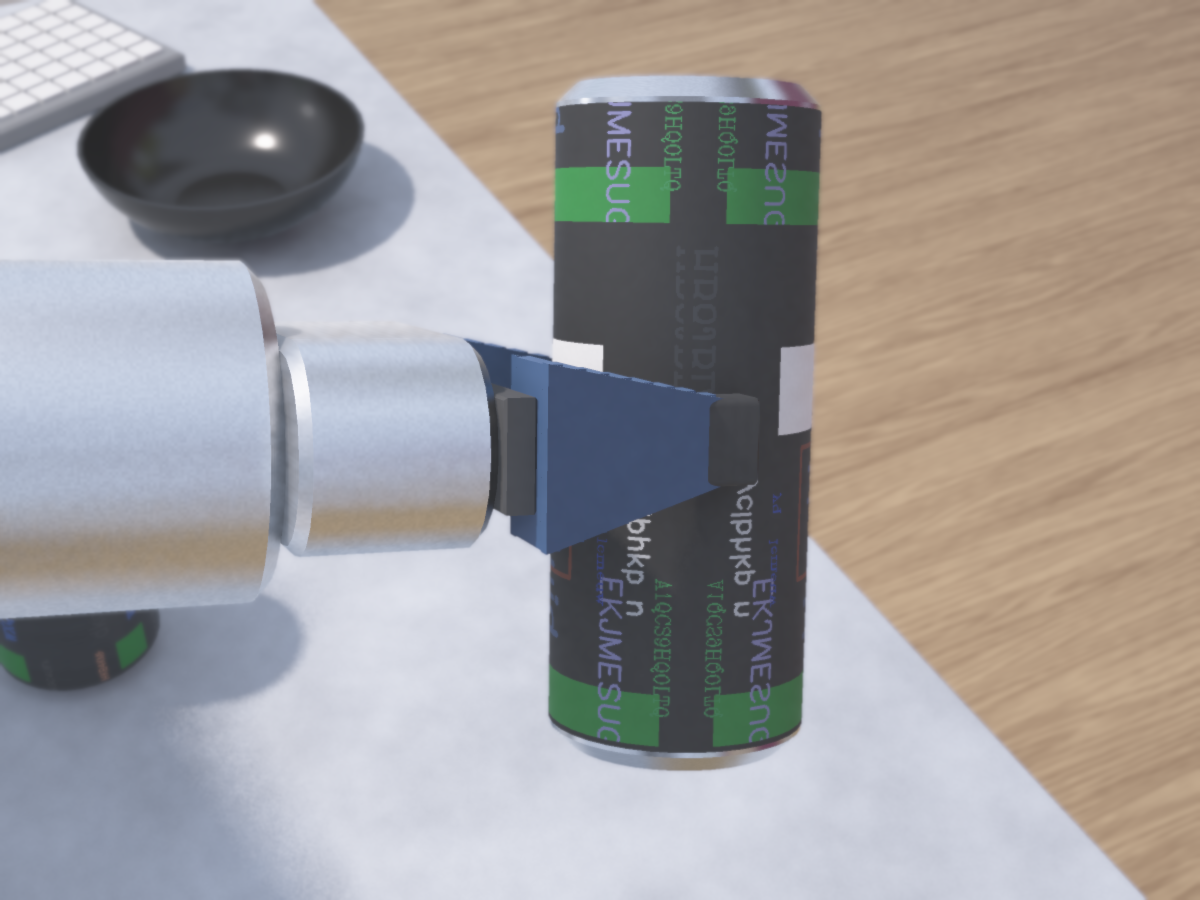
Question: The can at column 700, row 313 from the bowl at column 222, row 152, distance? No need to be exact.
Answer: 745 mm

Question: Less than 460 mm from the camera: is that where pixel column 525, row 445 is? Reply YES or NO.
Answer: YES

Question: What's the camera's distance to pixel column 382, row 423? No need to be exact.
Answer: 279 mm

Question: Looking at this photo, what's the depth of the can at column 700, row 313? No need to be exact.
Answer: 315 mm

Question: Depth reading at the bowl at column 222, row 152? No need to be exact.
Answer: 1003 mm

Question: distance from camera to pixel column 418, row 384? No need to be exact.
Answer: 284 mm

